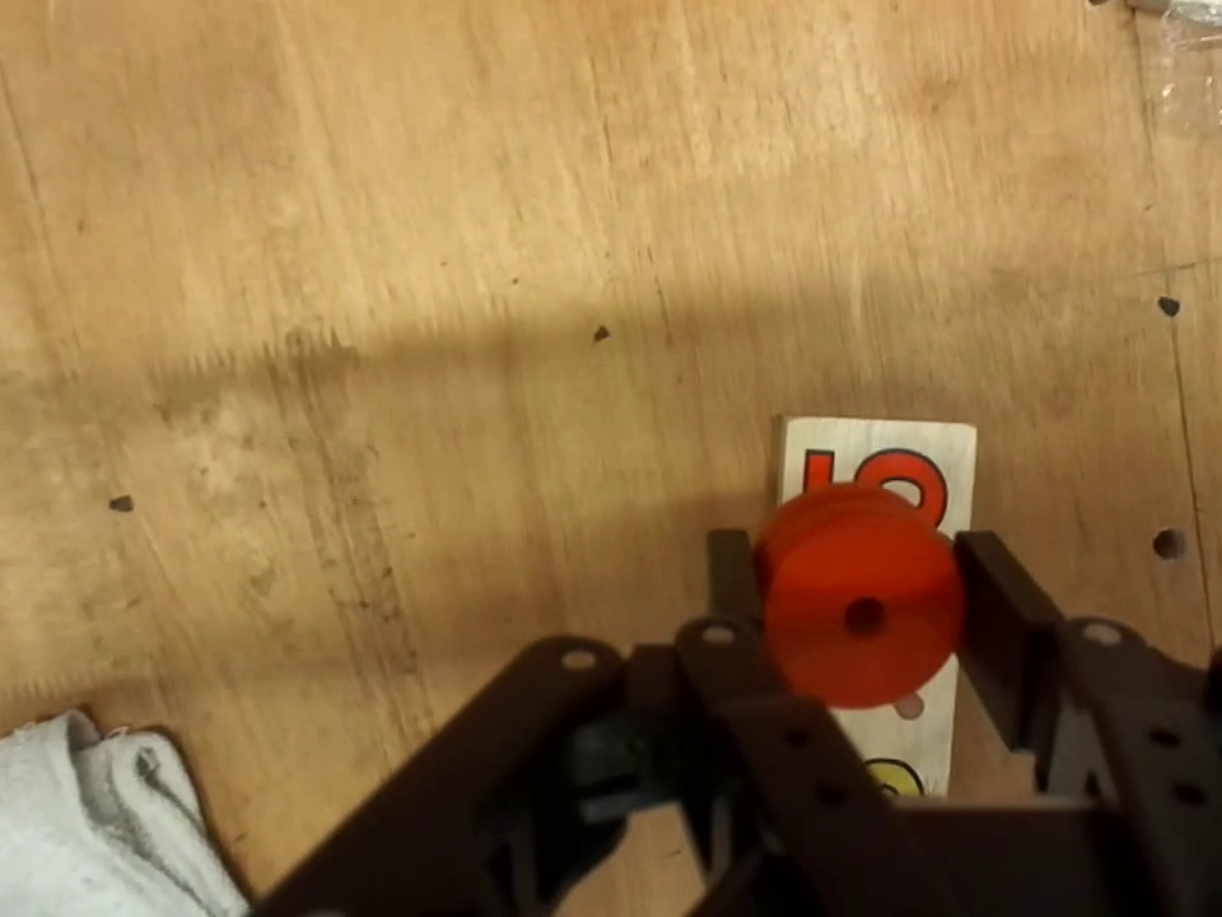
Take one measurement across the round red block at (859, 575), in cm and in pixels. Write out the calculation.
Physical size ≈ 4.0 cm
Opposite edges: (848, 484), (875, 707)
Size in the image = √((875 - 848)² + (707 - 484)²) = 225 px
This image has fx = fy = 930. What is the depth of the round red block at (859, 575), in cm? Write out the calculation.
Depth = focal length · physical size / size in the image = 930 · 4.0 / 225 = 16.5 cm
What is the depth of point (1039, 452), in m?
0.273
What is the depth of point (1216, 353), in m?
0.271
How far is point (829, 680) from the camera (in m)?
0.162
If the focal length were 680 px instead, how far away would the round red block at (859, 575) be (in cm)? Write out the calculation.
Depth = focal length · physical size / size in the image = 680 · 4.0 / 225 = 12.1 cm
